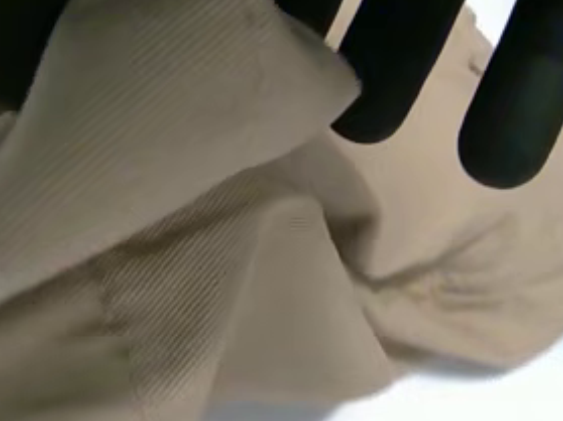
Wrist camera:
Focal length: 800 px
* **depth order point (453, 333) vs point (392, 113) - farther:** Point (453, 333)
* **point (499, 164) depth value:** 13cm
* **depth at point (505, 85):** 13cm
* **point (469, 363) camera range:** 28cm
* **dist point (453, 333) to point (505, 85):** 15cm
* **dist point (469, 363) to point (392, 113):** 15cm
